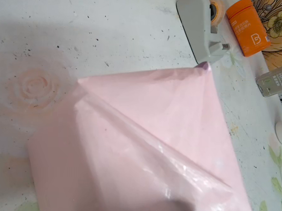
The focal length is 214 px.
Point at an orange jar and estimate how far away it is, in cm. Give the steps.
Position in the image: (247, 27)
Edges: (236, 2), (258, 51)
Size in the image = √((258 - 236)² + (51 - 2)²) = 54 px
True size ≈ 11.0 cm
Distance = focal length × true size / size in the image = 214 × 11.0 / 54 = 43.6 cm
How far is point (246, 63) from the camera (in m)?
0.48
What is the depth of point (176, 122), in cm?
10.0
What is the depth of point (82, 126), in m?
0.08
